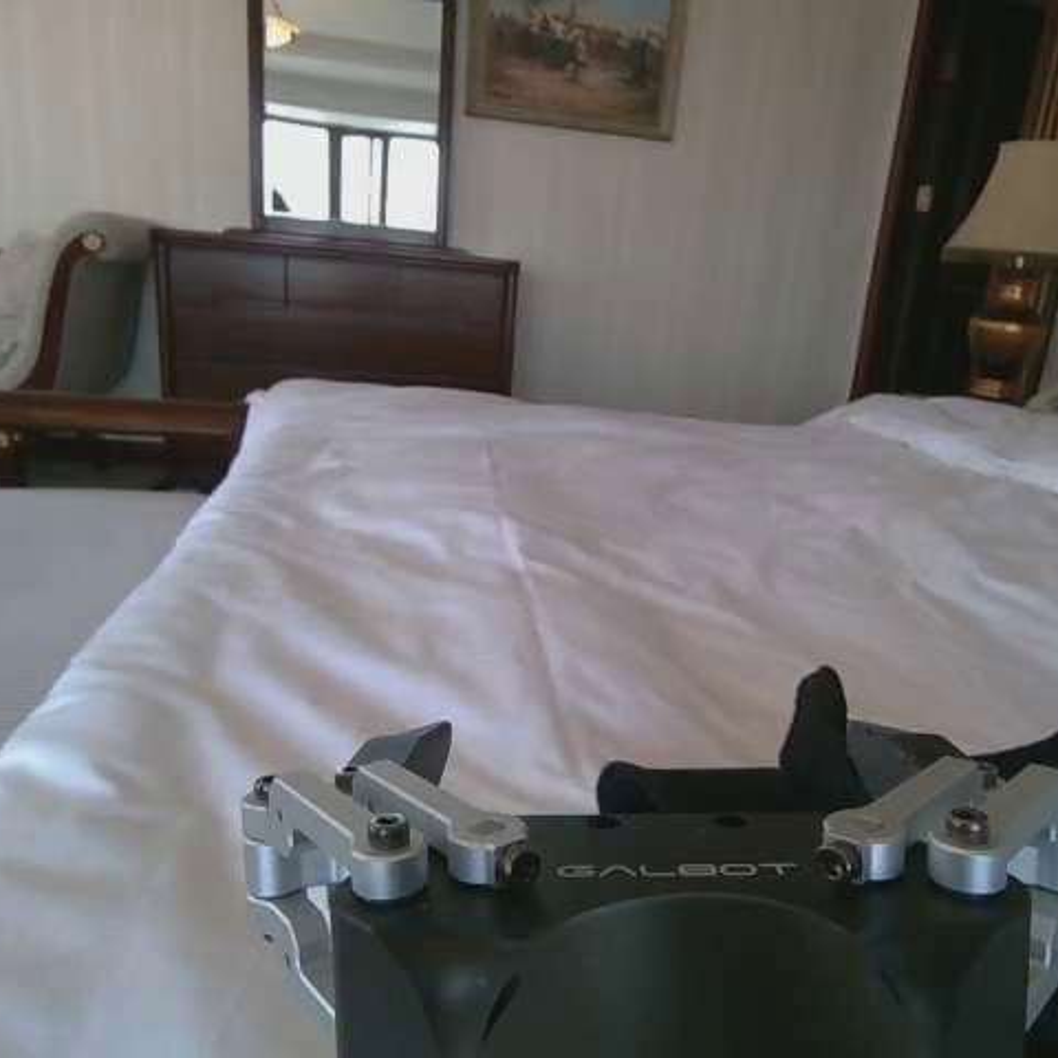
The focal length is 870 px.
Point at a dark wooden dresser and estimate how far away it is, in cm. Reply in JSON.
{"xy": [258, 309], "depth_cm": 278.6}
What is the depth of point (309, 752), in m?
0.44
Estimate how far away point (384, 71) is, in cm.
303.7
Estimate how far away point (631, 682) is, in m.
0.53
